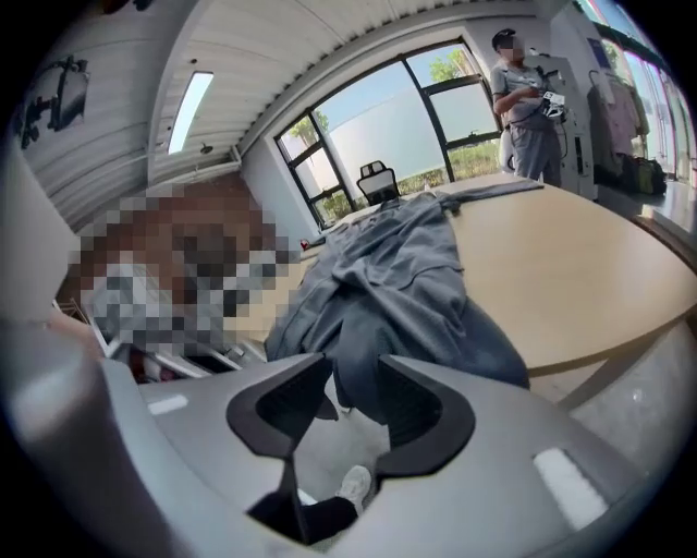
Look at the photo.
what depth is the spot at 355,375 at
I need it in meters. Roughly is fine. ~0.14m
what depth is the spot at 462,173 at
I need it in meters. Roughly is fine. ~1.87m
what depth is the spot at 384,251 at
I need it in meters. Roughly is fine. ~0.33m
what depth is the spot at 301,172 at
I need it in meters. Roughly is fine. ~2.79m
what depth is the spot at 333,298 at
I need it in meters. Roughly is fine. ~0.26m
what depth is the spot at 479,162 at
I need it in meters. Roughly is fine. ~1.68m
